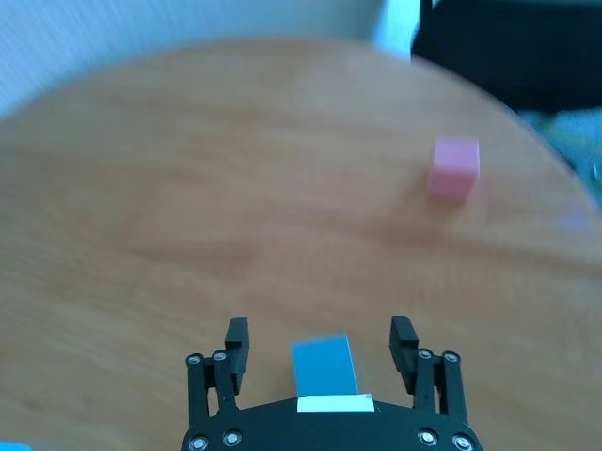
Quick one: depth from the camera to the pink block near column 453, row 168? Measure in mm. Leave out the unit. 249
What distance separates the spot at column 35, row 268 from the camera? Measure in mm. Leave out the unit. 278
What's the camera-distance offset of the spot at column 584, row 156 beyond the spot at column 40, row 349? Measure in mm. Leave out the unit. 957
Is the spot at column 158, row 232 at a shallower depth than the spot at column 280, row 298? Nope
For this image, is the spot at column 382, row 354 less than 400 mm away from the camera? Yep
